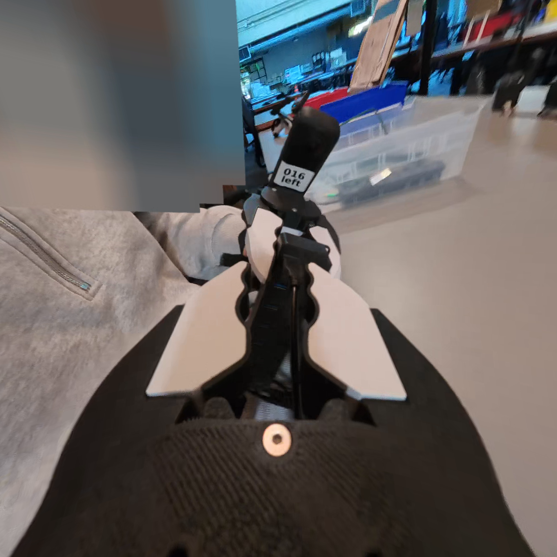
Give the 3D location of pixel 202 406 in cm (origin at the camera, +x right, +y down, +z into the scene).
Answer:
(-2.1, 3.5, 6.4)

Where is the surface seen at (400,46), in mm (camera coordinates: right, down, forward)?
(1825, -3478, 3504)

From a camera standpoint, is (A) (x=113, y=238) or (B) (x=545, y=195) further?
(B) (x=545, y=195)

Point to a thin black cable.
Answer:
(294, 347)

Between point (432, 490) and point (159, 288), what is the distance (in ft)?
1.005

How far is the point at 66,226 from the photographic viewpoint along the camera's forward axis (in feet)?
0.659

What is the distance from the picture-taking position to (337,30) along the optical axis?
4833mm

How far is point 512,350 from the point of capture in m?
0.185

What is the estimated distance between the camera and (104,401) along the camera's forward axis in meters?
0.061

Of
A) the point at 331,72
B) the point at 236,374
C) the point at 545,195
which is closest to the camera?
the point at 236,374

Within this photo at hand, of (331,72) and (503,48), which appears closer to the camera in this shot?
(503,48)

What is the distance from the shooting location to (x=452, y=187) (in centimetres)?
38.7

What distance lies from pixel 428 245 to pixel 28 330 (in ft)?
1.294

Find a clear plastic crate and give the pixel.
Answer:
[407,150]

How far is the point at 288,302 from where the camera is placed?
0.159m

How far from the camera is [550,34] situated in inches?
53.51

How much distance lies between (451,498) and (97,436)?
0.244 ft

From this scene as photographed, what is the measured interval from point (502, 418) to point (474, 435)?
15.6cm

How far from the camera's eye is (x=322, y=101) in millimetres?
1268
